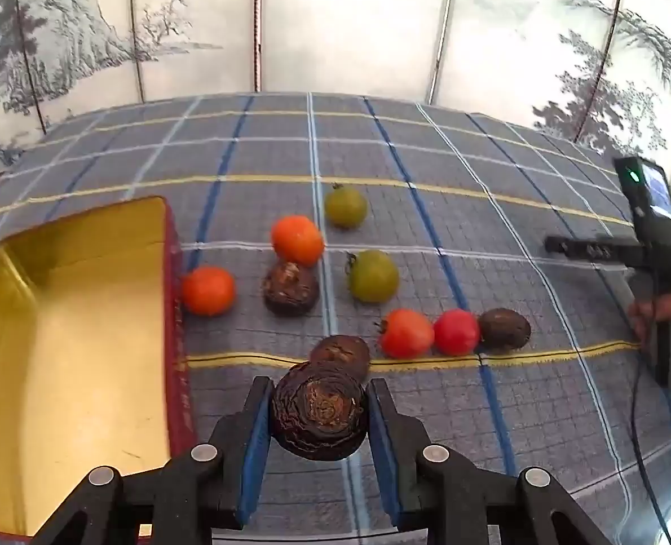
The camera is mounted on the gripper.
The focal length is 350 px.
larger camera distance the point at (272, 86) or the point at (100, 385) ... point at (272, 86)
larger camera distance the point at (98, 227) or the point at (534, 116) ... point at (534, 116)
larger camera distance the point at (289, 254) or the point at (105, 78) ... point at (105, 78)
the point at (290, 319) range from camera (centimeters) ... 24
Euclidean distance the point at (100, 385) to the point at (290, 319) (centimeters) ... 14
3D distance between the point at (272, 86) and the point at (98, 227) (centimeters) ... 78
